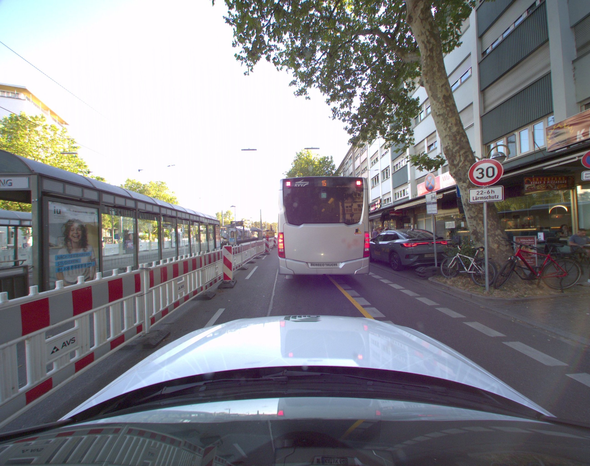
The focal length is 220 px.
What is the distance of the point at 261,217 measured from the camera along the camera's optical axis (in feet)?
193

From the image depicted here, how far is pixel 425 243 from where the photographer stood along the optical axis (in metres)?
7.80

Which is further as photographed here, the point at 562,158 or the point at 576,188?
the point at 576,188

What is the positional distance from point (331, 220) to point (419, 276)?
369cm

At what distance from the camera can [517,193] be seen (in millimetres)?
9980

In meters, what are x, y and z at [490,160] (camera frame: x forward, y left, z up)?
(4.88, -4.23, 1.56)

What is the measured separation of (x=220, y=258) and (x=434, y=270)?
6759 millimetres

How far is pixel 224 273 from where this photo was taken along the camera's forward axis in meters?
6.69

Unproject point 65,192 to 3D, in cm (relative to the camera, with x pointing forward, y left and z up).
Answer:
(462, 489, 80)

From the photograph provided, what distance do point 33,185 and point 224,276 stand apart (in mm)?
4333

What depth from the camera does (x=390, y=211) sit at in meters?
19.9

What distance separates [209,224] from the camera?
16513 millimetres

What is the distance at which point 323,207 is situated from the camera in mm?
5959

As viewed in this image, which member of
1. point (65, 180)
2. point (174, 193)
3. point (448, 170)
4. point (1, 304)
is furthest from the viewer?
point (174, 193)

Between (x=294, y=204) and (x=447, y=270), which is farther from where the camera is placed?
(x=447, y=270)

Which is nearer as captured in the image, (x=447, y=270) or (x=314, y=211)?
(x=314, y=211)

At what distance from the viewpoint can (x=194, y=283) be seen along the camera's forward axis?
489 centimetres

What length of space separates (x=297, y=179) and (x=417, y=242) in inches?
196

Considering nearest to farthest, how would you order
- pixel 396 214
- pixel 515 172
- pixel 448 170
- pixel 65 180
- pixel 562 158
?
pixel 65 180 < pixel 448 170 < pixel 562 158 < pixel 515 172 < pixel 396 214

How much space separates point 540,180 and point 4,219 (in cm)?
2294

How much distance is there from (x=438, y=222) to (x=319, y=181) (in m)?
14.0

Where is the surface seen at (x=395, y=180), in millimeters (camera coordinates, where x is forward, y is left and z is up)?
(21839, -9517, 4978)

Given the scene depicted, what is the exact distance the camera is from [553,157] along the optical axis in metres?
7.02
